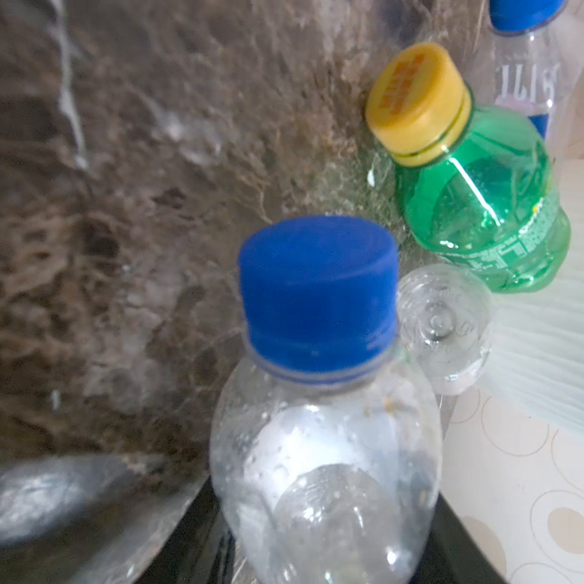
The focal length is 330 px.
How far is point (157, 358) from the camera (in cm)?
7.6
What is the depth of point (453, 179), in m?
0.12
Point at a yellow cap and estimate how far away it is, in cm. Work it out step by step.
Location: (417, 110)
Edge pixels: (387, 64), (451, 144)
Apparent span = sqrt((451 - 387)^2 + (144 - 64)^2) = 102 px
Physical span ≈ 3.4 cm
Distance = focal length * physical span / apparent span = 330 * 3.4 / 102 = 11.0 cm
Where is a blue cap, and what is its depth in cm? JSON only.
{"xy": [515, 23], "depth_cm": 14.5}
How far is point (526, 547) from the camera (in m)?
0.53
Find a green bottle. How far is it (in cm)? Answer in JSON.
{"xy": [476, 185], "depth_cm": 12.5}
